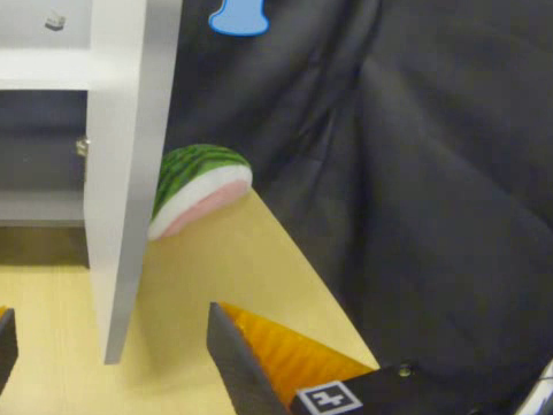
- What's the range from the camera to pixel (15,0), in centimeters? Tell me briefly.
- Pixel (15,0) sits 40.7 centimeters from the camera.
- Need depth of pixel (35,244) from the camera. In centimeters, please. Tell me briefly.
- The distance from the camera to pixel (35,244) is 58.3 centimeters.
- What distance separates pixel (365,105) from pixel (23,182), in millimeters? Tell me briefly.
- A straight line from pixel (365,105) to pixel (23,182) would be 844 millimeters long.
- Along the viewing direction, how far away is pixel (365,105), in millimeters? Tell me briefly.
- The depth of pixel (365,105) is 951 millimeters.
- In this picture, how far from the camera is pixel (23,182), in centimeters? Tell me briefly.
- Looking through the camera, pixel (23,182) is about 48.5 centimeters away.
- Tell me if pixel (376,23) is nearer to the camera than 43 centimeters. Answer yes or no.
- no
